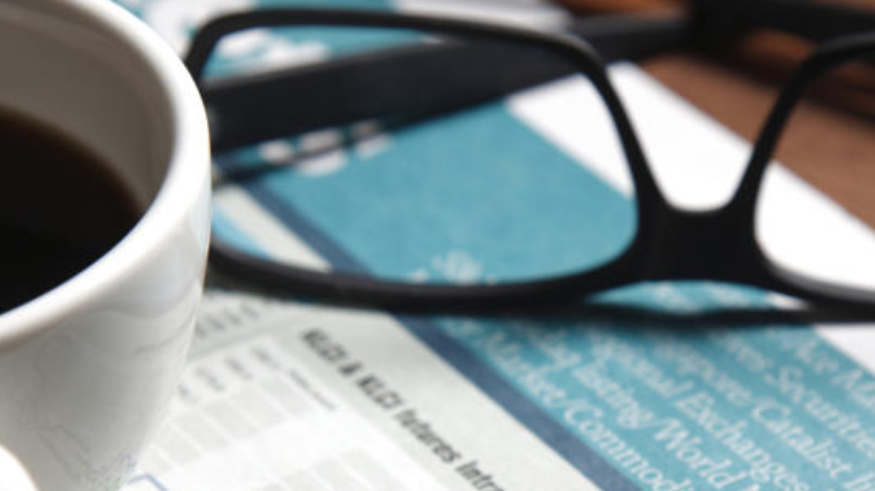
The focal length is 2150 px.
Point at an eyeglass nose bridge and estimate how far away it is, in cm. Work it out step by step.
Position in the image: (702, 243)
Endpoints: (645, 245), (755, 243)
Apparent size = sqrt((755 - 645)**2 + (245 - 243)**2) = 110 px
Actual size ~ 1.5 cm
Depth = focal length * actual size / apparent size = 2150 * 1.5 / 110 = 29.3 cm
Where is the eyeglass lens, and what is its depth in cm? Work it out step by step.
Position in the image: (428, 160)
Endpoints: (219, 147), (630, 183)
Apparent size = sqrt((630 - 219)**2 + (183 - 147)**2) = 413 px
Actual size ~ 5.9 cm
Depth = focal length * actual size / apparent size = 2150 * 5.9 / 413 = 30.7 cm
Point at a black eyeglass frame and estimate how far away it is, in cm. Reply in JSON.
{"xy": [732, 221], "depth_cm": 28.8}
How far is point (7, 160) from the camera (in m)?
0.24
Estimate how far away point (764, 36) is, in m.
0.35
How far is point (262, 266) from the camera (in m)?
0.28
